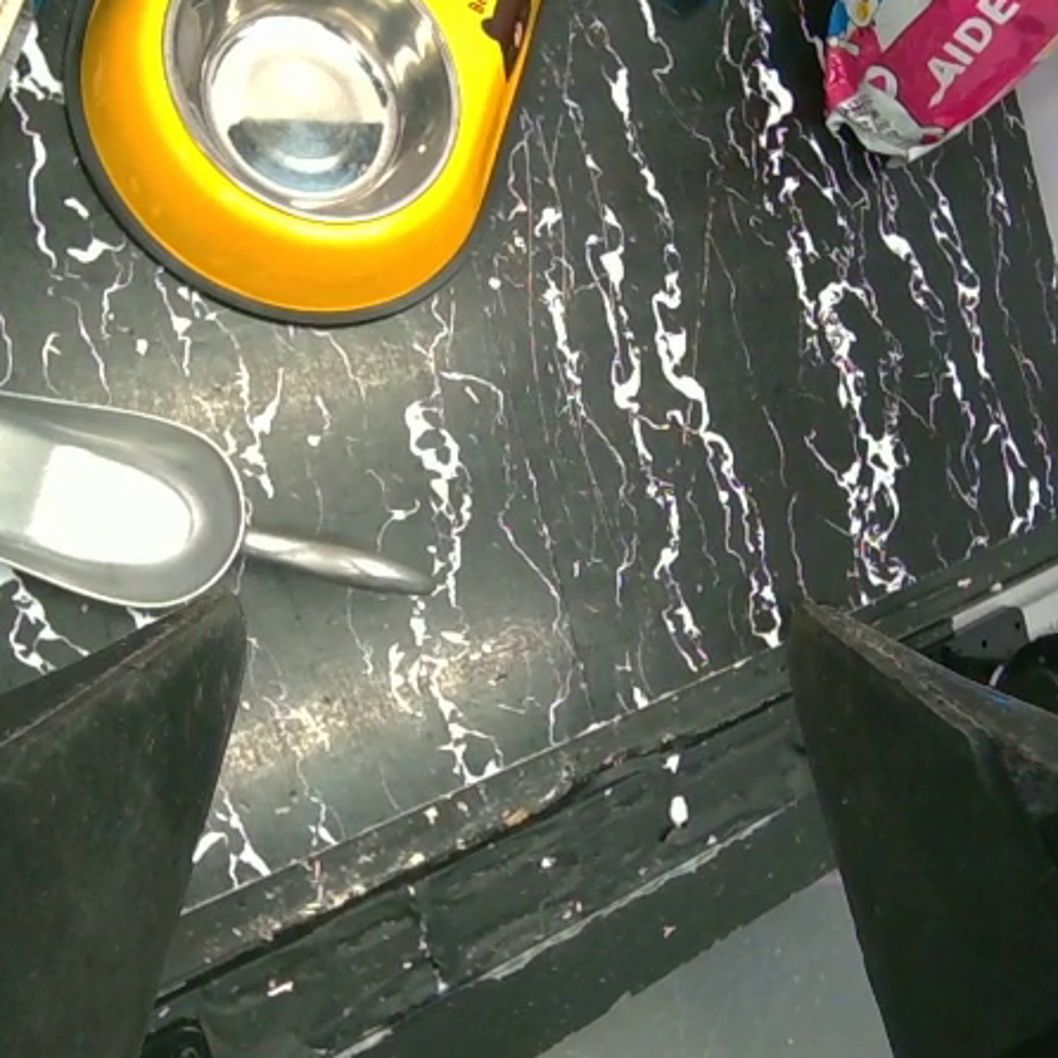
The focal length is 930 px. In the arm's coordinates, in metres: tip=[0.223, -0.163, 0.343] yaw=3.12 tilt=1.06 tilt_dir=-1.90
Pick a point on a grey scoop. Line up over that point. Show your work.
Grey scoop: pixel (107, 501)
Where the gripper would land: (192, 609)
Gap right in the picture ~ -0.040 m
Gap up in the picture ~ 0.048 m
Picture right, in the arm's axes = (cos(yaw), sin(yaw)) = (cos(3.12), sin(3.12)) = (-1.000, 0.022)
Picture up, in the arm's axes = (-sin(yaw), cos(yaw)) = (-0.022, -1.000)
Move = gap right * picture right + gap up * picture up = -0.040 * (-1.000, 0.022) + 0.048 * (-0.022, -1.000) = (0.039, -0.049) m
Target = tip + move = (0.223, -0.163) + (0.039, -0.049) = (0.262, -0.212) m
Distance to move = sqrt(0.039**2 + (-0.049)**2) = 0.063 m
Lined up before moving (within 0.02 m)? 0.063 >= 0.02, so no
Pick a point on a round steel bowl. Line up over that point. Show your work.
Round steel bowl: pixel (314, 84)
Where the gripper would land: (192, 609)
Gap right in the picture ~ 0.043 m
Gap up in the picture ~ 0.264 m
Picture right, in the arm's axes = (cos(yaw), sin(yaw)) = (cos(3.12), sin(3.12)) = (-1.000, 0.022)
Picture up, in the arm's axes = (-sin(yaw), cos(yaw)) = (-0.022, -1.000)
Move = gap right * picture right + gap up * picture up = 0.043 * (-1.000, 0.022) + 0.264 * (-0.022, -1.000) = (-0.049, -0.263) m
Target = tip + move = (0.223, -0.163) + (-0.049, -0.263) = (0.174, -0.426) m
Distance to move = sqrt((-0.049)**2 + (-0.263)**2) = 0.268 m
Lined up before moving (within 0.02 m)? 0.268 >= 0.02, so no
